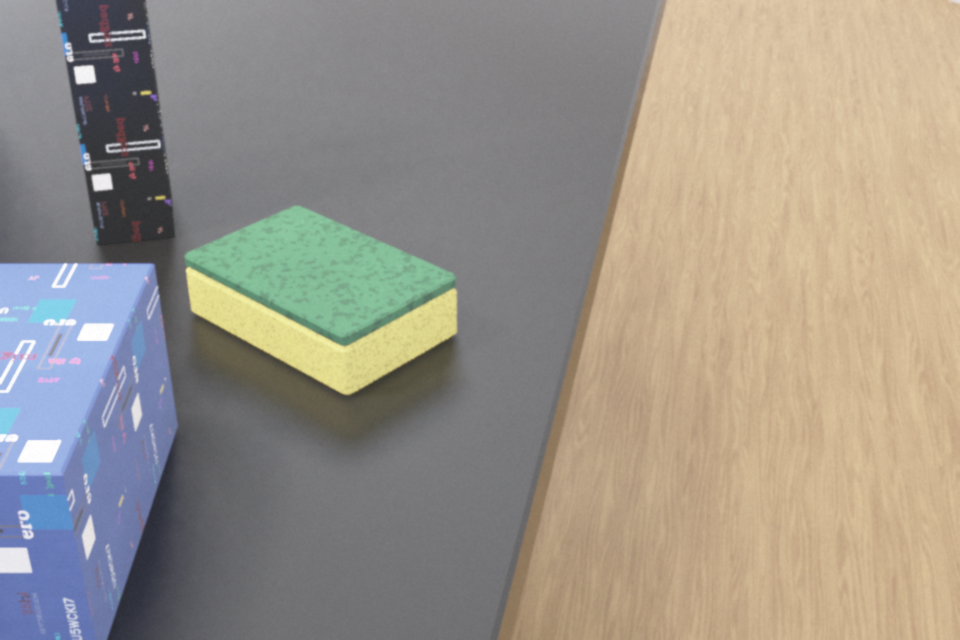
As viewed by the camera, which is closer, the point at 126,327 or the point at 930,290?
the point at 126,327

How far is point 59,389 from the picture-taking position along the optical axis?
16.26 inches

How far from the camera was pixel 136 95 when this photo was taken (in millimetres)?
617

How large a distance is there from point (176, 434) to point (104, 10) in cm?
20.3

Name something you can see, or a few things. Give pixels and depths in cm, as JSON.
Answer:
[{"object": "sponge", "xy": [323, 297], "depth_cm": 54.8}]

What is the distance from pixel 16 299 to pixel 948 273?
1.71 metres

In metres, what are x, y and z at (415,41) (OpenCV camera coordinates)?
(-0.043, -0.188, 0.903)

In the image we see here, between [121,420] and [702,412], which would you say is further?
[702,412]

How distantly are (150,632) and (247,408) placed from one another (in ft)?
0.41

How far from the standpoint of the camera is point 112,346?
43.4cm

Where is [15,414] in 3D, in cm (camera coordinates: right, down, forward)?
(-13.9, 2.8, 40.2)

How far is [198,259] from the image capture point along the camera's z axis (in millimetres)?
576

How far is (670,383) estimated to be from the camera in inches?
66.96

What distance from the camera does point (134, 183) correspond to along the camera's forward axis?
2.094 ft

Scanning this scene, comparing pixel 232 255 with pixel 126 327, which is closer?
pixel 126 327

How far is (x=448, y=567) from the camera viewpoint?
451 mm

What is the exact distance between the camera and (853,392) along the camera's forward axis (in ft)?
5.52

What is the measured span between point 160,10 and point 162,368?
0.54 metres
